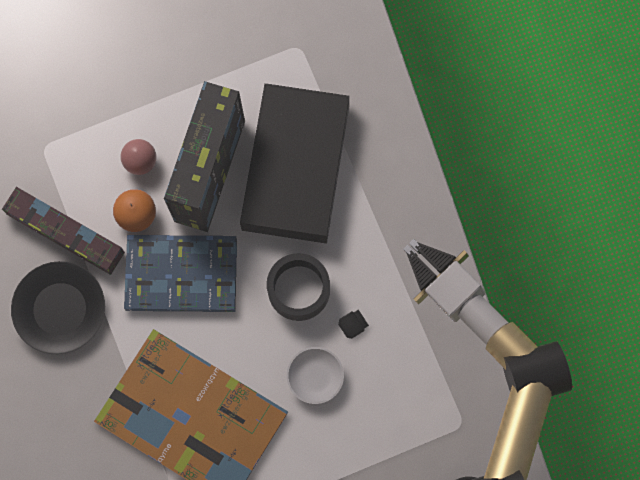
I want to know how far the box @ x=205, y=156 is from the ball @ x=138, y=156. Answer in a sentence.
The estimated distance from the ball @ x=138, y=156 to the box @ x=205, y=156 is 0.5 ft.
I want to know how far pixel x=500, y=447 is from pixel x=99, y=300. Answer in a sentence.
The estimated distance from pixel x=99, y=300 to pixel x=500, y=447 is 2.4 ft.
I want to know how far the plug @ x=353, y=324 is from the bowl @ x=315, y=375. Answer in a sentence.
The estimated distance from the bowl @ x=315, y=375 to the plug @ x=353, y=324 is 0.3 ft.
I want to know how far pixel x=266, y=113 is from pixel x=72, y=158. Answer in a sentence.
The estimated distance from pixel x=72, y=158 to pixel x=266, y=113 is 1.1 ft.
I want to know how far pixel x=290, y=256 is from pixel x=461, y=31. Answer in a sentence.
The estimated distance from pixel x=461, y=31 to pixel x=290, y=256 is 3.4 ft.
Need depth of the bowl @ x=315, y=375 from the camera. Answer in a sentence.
From where the picture was taken, the bowl @ x=315, y=375 is about 7.4 ft away.
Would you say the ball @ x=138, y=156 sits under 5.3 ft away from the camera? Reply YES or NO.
NO.
